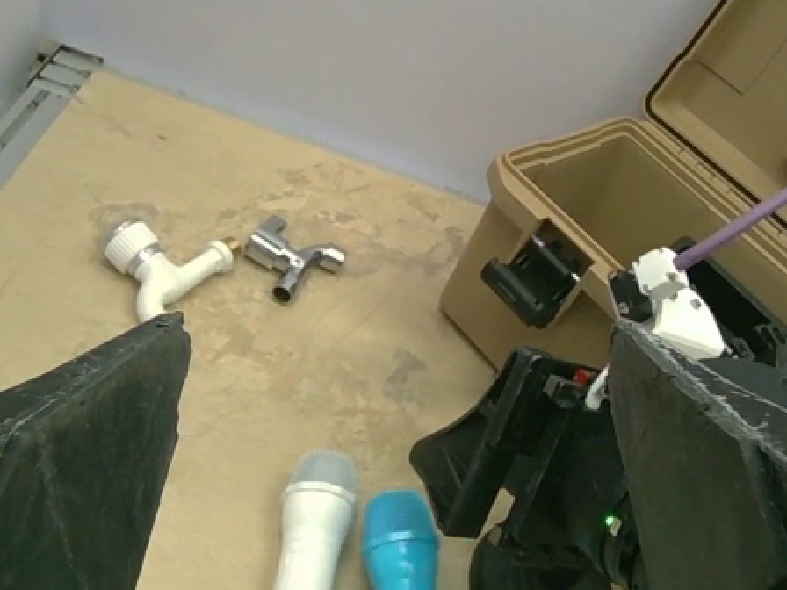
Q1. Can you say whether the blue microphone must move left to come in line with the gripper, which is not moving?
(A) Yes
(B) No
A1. B

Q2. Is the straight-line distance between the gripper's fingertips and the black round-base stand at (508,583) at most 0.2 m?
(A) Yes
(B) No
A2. B

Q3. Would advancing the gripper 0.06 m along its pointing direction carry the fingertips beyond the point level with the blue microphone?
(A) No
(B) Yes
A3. A

